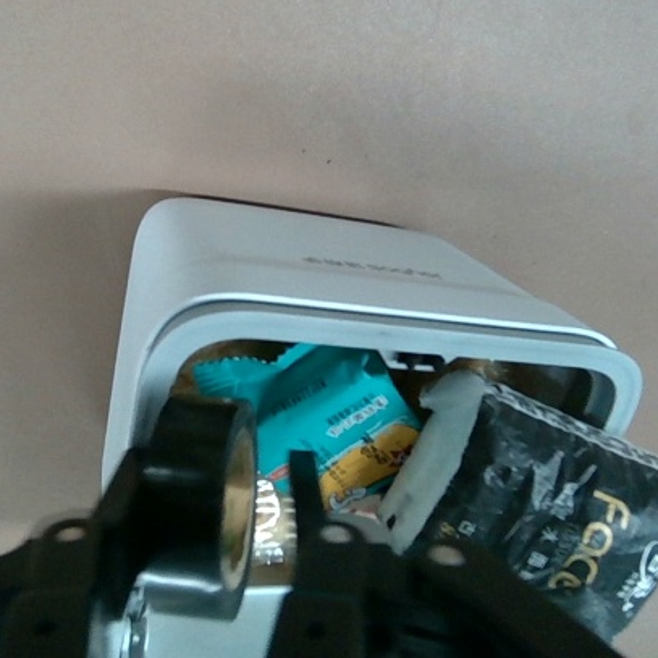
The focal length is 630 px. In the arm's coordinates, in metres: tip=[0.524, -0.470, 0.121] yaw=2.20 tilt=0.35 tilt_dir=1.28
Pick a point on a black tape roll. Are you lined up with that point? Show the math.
Black tape roll: pixel (202, 455)
Where the gripper would land: (216, 513)
Error right in the image ~ -0.004 m
Error up in the image ~ 0.029 m
Image right, in the arm's axes = (cos(yaw), sin(yaw)) = (cos(2.20), sin(2.20)) = (-0.589, 0.808)
Image up, in the arm's axes = (-sin(yaw), cos(yaw)) = (-0.808, -0.589)
Move = error right * image right + error up * image up = -0.004 * (-0.589, 0.808) + 0.029 * (-0.808, -0.589) = (-0.021, -0.020) m
Goal = tip + move = (0.524, -0.470) + (-0.021, -0.020) = (0.503, -0.490) m
Length of the move = sqrt((-0.021)**2 + (-0.020)**2) = 0.029 m
Lined up (within 0.02 m)? 0.029 >= 0.02, so no
